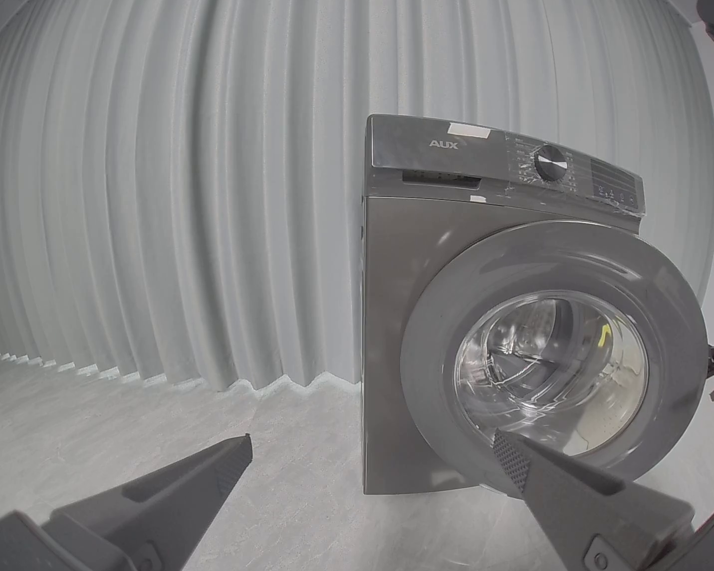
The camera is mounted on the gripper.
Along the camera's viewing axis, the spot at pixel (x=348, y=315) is 95.0 cm out.
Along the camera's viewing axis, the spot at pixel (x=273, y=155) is 82.1 cm out.
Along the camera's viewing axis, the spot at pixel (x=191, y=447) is 67.5 cm out.
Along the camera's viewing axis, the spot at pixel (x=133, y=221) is 83.8 cm out.
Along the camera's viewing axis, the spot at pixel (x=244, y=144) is 81.6 cm out.
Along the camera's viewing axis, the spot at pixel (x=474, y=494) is 52.6 cm out.
